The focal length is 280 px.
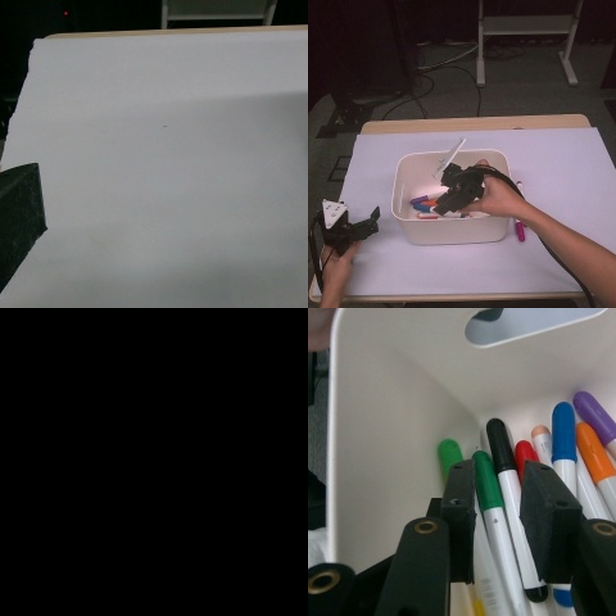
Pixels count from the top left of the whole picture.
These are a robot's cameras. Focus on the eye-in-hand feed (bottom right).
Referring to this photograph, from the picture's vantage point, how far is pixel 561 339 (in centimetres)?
16.6

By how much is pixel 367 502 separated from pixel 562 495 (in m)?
0.064

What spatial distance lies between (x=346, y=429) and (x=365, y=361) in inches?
1.47

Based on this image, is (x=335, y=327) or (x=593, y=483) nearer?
(x=335, y=327)

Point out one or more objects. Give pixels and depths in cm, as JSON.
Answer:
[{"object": "green-capped marker", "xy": [488, 481], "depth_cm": 20.0}, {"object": "black-capped marker", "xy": [500, 445], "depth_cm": 20.6}]

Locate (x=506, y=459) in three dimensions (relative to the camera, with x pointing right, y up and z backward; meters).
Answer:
(0.032, 0.001, -0.202)

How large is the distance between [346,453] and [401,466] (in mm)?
41

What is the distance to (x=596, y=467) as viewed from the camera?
18.9 cm

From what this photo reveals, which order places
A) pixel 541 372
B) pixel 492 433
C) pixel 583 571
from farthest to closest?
pixel 492 433, pixel 541 372, pixel 583 571

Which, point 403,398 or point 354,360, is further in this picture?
point 403,398

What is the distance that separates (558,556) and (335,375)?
90 mm

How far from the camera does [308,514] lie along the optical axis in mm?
455

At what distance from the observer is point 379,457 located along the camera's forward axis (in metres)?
0.111

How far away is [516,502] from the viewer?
0.623 ft

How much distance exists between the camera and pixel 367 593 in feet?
0.201

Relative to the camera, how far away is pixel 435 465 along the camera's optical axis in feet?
0.594

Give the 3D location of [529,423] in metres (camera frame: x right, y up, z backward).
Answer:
(0.055, 0.032, -0.224)

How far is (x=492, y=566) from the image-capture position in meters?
0.183
